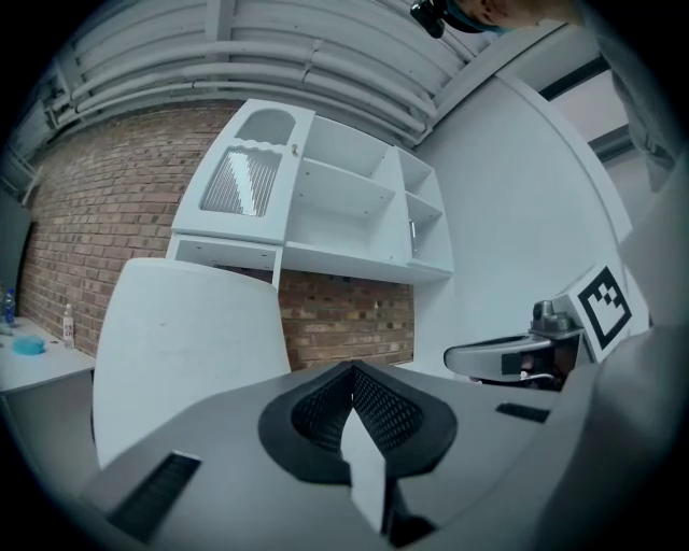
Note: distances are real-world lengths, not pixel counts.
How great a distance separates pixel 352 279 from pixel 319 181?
1.503 ft

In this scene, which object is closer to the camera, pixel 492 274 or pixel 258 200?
pixel 258 200

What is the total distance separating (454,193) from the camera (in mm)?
933

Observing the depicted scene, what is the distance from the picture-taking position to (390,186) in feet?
2.12

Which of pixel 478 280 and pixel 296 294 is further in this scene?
pixel 478 280

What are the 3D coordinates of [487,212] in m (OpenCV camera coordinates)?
(0.826, -0.383, 0.739)

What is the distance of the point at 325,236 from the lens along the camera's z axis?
2.302 ft

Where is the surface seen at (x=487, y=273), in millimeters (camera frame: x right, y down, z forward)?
(790, -22, 745)

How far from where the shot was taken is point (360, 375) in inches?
3.79

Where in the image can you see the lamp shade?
[182, 345]

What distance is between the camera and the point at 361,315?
774 millimetres

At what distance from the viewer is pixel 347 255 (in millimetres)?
457

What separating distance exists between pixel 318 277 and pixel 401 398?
68.0cm

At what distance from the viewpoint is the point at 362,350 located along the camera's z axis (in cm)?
74.4

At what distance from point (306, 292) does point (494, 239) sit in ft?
3.40

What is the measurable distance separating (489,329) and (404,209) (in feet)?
2.60

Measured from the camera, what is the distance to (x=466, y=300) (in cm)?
84.7
